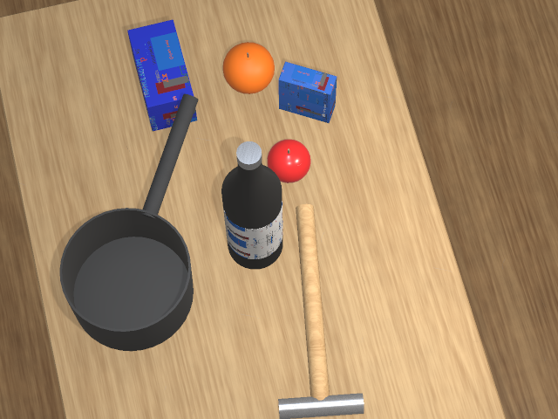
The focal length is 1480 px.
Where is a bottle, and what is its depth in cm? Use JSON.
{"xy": [253, 209], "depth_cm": 182.6}
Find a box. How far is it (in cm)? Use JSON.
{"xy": [307, 92], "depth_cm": 202.1}
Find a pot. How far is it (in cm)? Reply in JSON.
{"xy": [132, 264], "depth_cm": 201.0}
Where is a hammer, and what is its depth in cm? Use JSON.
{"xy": [315, 335], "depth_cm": 194.6}
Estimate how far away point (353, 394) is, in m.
1.922
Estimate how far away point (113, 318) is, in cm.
198.1
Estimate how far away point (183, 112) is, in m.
1.965
